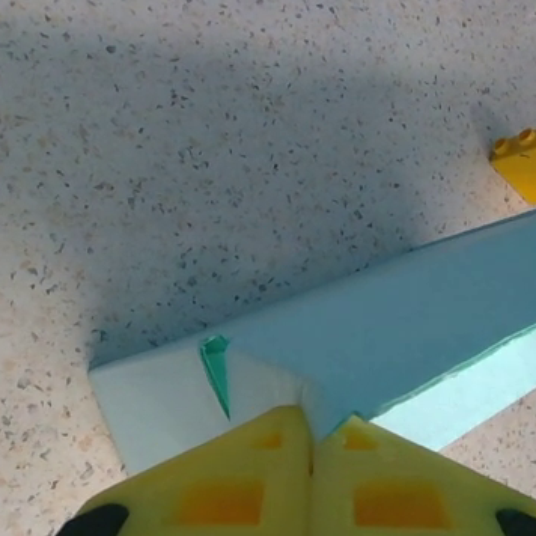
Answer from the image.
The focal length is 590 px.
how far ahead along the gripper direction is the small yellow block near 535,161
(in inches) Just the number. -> 8.5
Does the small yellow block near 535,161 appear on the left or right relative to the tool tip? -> right
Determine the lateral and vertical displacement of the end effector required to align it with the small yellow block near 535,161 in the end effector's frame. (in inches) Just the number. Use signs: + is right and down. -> (4.5, 1.3)
